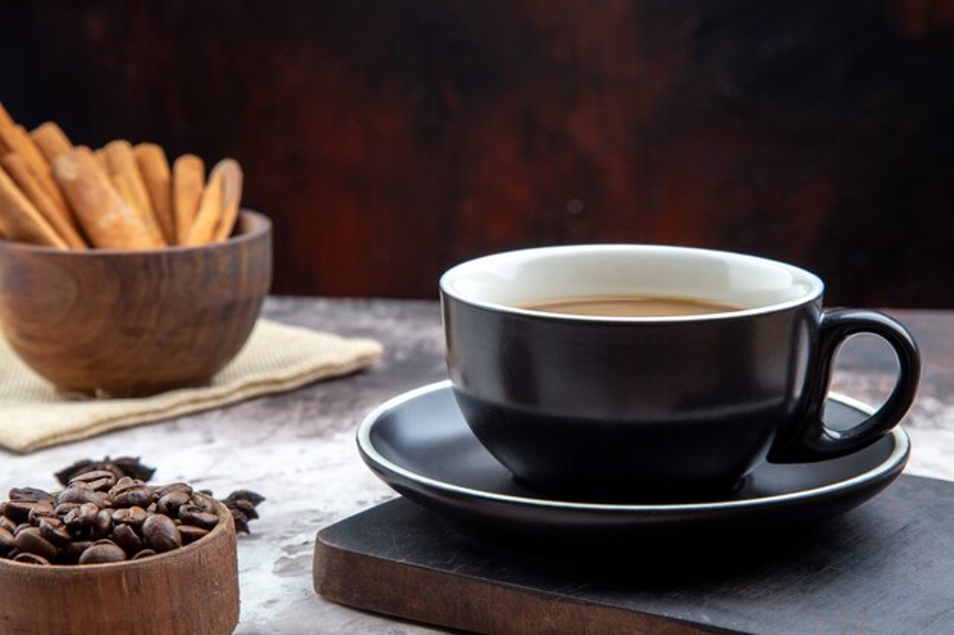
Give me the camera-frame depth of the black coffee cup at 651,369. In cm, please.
58.4 cm.
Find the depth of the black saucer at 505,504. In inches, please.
22.5 in.
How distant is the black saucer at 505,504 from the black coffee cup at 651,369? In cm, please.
5.3 cm.
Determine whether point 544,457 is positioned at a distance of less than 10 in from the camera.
No.
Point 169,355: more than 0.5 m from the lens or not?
Yes.
